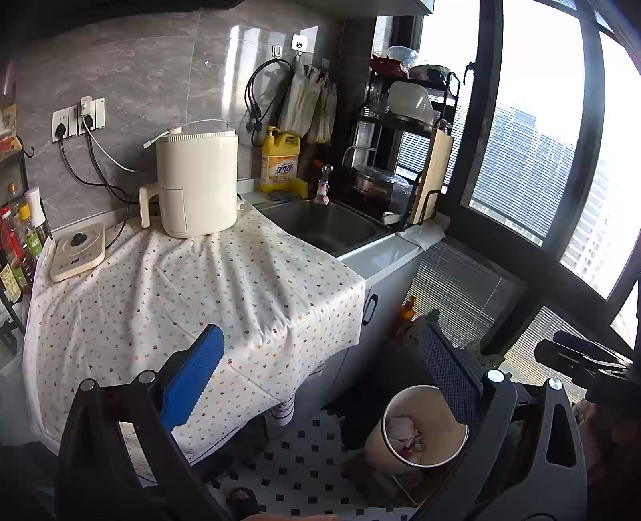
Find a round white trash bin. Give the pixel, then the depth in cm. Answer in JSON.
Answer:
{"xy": [415, 449], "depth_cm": 54.2}

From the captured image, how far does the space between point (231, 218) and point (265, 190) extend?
0.937ft

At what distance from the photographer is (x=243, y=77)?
2.029 feet

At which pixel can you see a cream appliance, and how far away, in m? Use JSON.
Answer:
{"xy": [196, 184], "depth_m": 0.487}

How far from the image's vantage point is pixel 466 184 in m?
0.733

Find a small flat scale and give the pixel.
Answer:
(78, 253)

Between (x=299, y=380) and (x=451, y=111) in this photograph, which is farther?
(x=451, y=111)

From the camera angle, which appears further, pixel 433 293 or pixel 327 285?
pixel 433 293

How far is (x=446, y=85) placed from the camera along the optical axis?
54.0 centimetres

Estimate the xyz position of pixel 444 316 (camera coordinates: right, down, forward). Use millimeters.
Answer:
(543, 262, 957)

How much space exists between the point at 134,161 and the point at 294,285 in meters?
0.597

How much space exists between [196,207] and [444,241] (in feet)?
2.809

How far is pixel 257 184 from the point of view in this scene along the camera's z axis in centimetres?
87.2

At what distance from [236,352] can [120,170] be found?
2.048 feet

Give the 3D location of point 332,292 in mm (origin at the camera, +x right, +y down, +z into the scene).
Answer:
(24, 69, 469)

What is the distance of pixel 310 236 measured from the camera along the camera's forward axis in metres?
0.914

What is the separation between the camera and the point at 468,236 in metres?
0.788

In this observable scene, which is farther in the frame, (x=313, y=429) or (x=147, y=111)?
(x=313, y=429)

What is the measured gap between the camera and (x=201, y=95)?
56.7 cm

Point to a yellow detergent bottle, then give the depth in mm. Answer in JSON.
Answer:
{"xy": [281, 164], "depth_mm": 825}

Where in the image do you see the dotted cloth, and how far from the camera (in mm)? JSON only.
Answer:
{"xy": [192, 289], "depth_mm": 416}

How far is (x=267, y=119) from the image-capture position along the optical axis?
2.514 ft

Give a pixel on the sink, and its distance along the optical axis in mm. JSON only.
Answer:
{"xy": [325, 225], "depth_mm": 895}
